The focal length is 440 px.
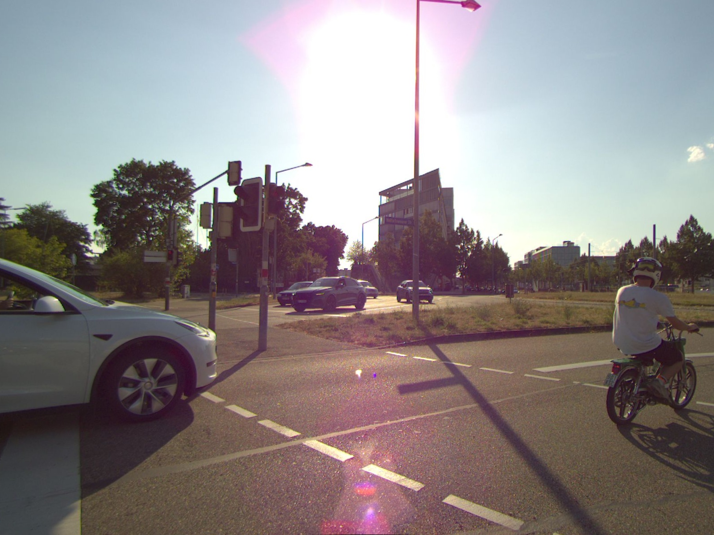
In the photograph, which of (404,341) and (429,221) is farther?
(429,221)

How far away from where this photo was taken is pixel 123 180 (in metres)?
66.7

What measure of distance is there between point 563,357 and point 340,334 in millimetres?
4666

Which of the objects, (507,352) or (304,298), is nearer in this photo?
(507,352)

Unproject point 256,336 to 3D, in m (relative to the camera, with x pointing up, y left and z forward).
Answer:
(-1.28, 1.92, 8.52)

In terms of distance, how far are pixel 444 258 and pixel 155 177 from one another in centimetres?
4750

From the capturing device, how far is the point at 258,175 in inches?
335

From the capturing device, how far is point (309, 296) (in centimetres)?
2043

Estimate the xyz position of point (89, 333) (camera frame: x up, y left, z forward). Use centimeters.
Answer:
(-58, 243, 405)

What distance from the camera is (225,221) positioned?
440 inches

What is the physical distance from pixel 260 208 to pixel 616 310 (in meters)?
6.37

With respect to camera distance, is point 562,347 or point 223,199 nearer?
point 562,347

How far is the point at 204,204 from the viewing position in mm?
10916

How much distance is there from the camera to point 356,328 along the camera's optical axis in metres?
10.5

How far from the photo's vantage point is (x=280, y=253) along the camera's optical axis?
218ft

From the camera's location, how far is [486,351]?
27.0 ft

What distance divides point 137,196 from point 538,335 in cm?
6693

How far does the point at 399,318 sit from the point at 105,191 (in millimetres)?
68450

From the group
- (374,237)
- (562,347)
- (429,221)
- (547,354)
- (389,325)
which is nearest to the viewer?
(547,354)

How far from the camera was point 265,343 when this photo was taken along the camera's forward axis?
8584 millimetres

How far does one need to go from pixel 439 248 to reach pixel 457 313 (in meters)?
57.5

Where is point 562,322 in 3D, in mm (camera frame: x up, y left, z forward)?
(-1479, -5717, 12070)

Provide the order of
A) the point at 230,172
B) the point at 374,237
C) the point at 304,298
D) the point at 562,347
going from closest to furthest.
the point at 562,347
the point at 230,172
the point at 304,298
the point at 374,237
